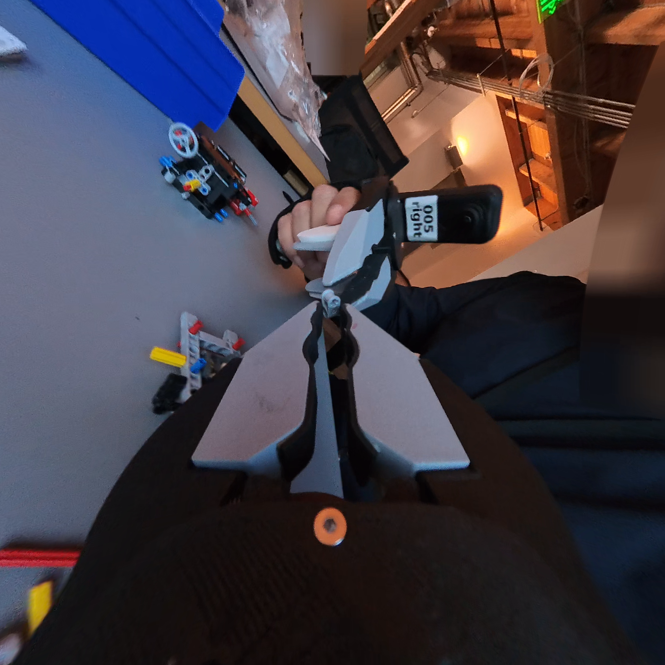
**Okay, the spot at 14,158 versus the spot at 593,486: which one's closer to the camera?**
When the spot at 14,158 and the spot at 593,486 are compared by distance to the camera, the closer is the spot at 14,158.

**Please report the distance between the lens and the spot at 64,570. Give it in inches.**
The estimated depth of the spot at 64,570 from the camera is 3.9 inches.

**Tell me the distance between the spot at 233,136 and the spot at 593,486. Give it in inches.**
Measured point to point, the spot at 233,136 and the spot at 593,486 are 25.2 inches apart.

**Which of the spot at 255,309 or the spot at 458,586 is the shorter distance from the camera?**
Comparing the spot at 255,309 and the spot at 458,586, the smaller distance from the camera belongs to the spot at 458,586.

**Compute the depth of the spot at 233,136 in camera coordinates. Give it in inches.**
The depth of the spot at 233,136 is 18.5 inches.

